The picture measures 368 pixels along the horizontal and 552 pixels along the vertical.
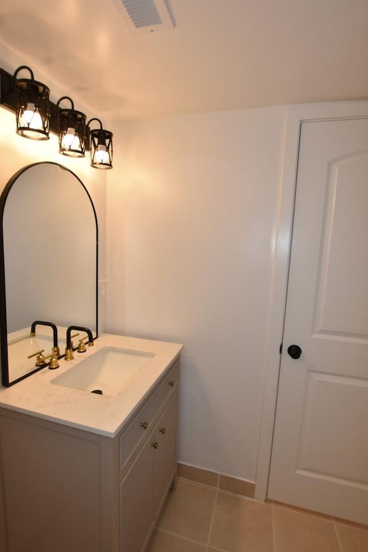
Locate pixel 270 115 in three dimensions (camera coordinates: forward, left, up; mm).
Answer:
(1470, -456, 848)

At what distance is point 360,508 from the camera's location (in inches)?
61.9

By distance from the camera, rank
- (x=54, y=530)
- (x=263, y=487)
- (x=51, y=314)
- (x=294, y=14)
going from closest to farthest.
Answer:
(x=294, y=14) < (x=54, y=530) < (x=51, y=314) < (x=263, y=487)

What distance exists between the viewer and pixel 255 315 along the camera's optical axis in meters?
1.60

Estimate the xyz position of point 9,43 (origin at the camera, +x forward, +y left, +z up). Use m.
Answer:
(1.01, 0.65, 0.87)

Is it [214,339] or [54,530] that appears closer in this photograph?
[54,530]

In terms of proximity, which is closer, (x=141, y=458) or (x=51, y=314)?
(x=141, y=458)

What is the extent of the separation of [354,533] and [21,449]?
1787mm

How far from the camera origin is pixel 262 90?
1326 mm

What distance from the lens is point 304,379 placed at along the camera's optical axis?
1577 mm

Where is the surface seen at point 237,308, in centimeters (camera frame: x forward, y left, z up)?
(162, -31, -19)

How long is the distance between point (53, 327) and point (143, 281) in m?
0.60

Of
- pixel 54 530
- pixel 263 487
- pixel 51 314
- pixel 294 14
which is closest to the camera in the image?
pixel 294 14

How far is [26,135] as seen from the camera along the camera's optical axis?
1053mm

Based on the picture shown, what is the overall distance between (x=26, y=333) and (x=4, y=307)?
0.22m

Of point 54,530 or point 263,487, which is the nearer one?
point 54,530

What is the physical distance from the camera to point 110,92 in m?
1.36

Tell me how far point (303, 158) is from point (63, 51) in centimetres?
119

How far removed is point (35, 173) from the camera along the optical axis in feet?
4.01

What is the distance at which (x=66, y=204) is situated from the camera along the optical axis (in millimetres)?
1468

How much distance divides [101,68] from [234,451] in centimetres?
215

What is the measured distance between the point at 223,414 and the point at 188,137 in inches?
65.6

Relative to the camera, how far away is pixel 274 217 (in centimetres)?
152
